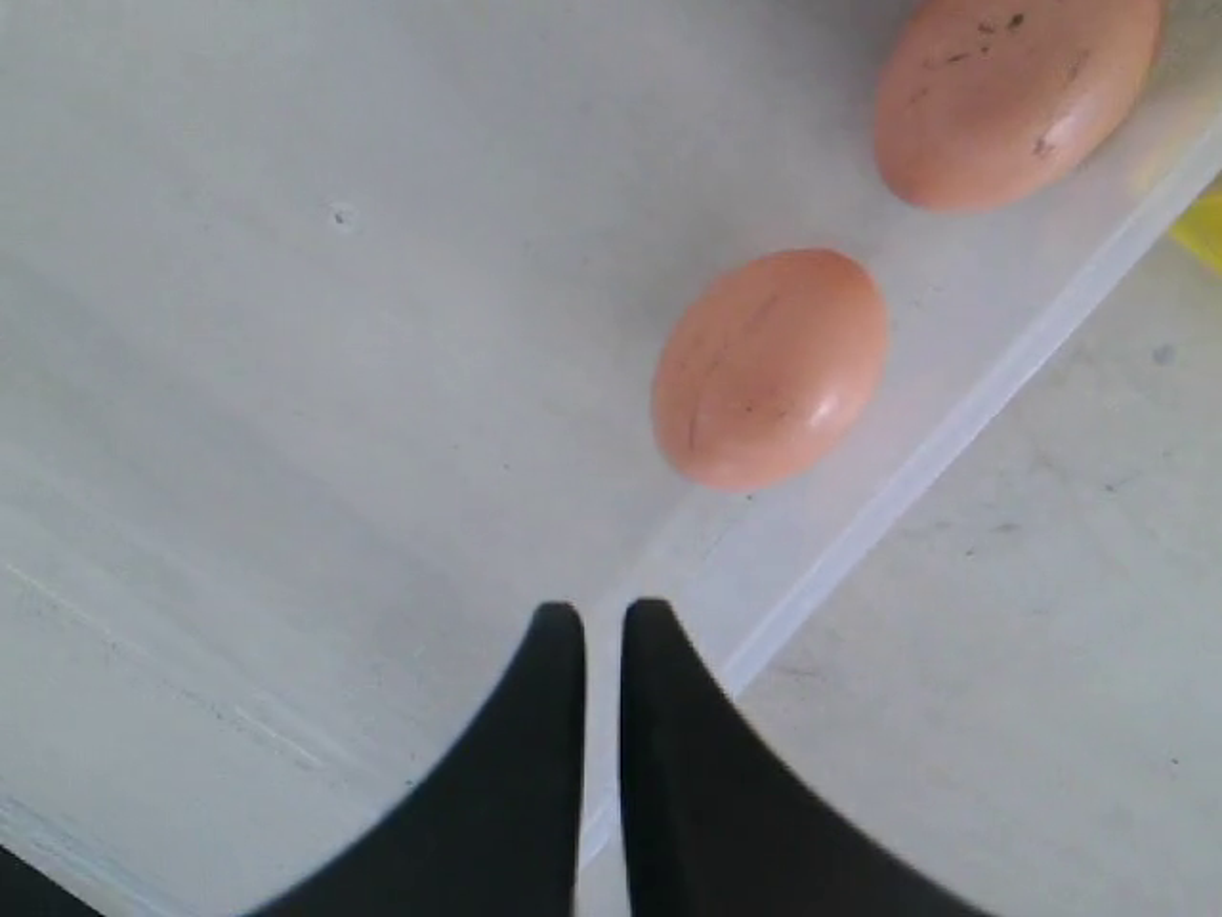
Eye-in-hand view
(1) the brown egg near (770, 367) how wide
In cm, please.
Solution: 5.6cm
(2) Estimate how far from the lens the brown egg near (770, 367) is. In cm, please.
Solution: 18.5cm
